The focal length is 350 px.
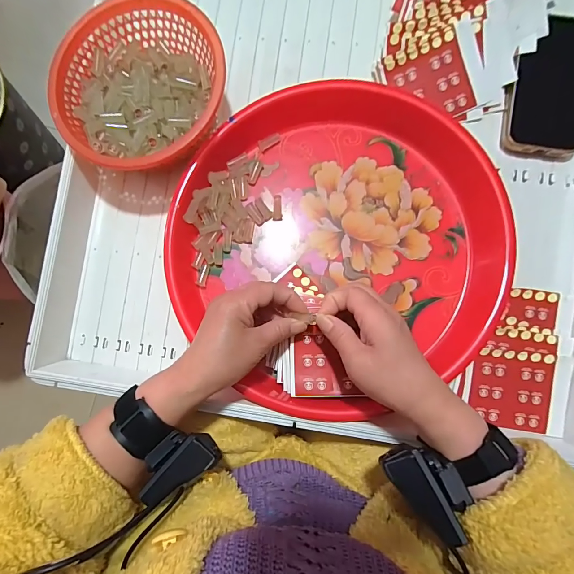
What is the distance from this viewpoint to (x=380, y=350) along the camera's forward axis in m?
0.274

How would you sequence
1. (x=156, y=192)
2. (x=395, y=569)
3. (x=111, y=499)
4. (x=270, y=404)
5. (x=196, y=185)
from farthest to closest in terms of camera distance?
(x=156, y=192) → (x=196, y=185) → (x=270, y=404) → (x=111, y=499) → (x=395, y=569)

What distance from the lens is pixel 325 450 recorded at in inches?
14.91

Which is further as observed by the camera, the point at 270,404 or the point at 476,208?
the point at 476,208

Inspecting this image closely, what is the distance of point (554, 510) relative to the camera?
0.227 meters

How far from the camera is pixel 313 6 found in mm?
449

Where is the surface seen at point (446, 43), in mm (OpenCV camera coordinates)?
(162, -250, 420)

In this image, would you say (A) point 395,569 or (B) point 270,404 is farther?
(B) point 270,404

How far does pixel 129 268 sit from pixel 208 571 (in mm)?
314

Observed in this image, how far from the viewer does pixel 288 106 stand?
1.327 ft

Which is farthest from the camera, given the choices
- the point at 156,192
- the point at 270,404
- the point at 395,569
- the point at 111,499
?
the point at 156,192

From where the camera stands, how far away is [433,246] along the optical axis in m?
0.394

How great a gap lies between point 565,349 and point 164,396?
1.286 ft

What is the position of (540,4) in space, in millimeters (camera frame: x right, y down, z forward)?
(254, -284, 427)

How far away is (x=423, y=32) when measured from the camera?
0.417 m

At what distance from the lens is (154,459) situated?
0.865 feet

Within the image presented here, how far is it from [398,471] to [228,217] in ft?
0.943

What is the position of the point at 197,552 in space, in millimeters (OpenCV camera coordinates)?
(-51, 150, 177)

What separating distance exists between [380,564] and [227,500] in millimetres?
120

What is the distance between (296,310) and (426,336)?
143mm

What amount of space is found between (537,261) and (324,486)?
0.326 meters

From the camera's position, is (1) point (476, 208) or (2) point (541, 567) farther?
(1) point (476, 208)

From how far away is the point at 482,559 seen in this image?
0.782 feet
